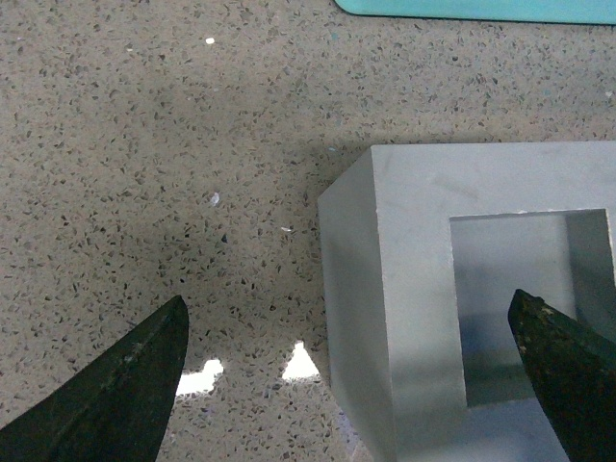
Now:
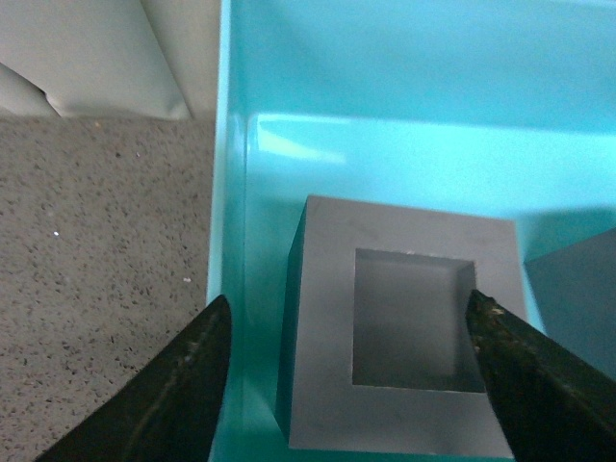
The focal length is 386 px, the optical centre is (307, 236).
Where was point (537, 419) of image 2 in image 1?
on the gripper
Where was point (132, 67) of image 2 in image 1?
out of view
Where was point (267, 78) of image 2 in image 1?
out of view
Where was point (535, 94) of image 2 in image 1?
out of view
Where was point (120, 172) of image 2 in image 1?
out of view
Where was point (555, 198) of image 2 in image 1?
out of view
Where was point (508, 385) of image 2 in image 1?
on the gripper
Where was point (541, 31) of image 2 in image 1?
out of view
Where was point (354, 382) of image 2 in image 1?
moved
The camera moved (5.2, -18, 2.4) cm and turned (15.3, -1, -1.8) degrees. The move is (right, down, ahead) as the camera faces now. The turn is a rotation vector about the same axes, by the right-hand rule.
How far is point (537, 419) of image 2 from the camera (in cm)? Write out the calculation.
In image 1: it moves with the camera, so can't triangulate
Depth ≈ 7.4 cm
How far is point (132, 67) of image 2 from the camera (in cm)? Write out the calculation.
In image 1: out of view, so can't triangulate
Depth ≈ 20.1 cm
